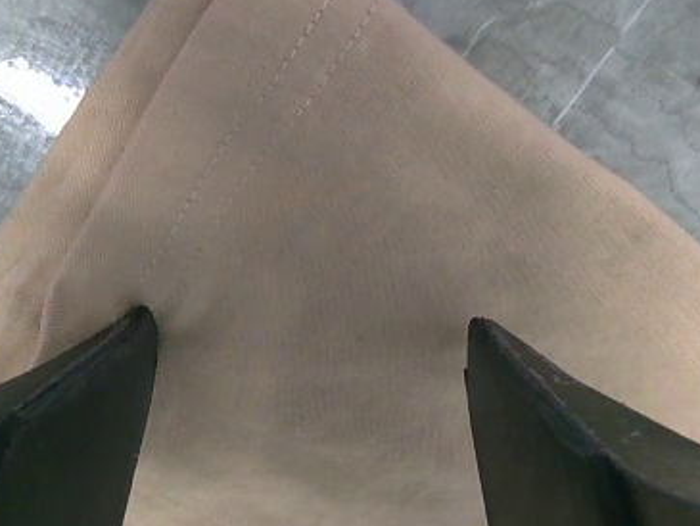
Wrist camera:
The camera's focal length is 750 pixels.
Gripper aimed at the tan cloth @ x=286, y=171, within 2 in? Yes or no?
yes
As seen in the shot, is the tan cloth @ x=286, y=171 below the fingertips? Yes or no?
no
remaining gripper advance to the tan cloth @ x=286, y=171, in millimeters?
21 mm
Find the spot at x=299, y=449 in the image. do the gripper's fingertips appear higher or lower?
higher
